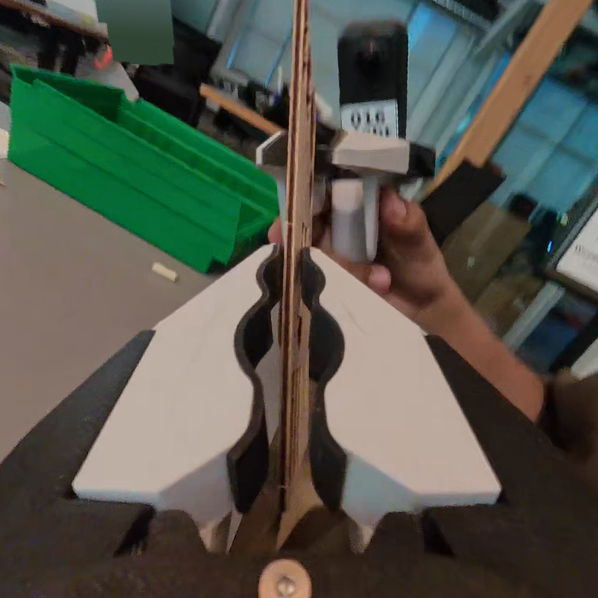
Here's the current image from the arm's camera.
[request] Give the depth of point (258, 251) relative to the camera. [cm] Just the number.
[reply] 12.4
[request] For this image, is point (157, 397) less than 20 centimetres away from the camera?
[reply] yes
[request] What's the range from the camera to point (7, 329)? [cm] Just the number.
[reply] 28.9
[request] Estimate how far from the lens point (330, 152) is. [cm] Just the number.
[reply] 16.8
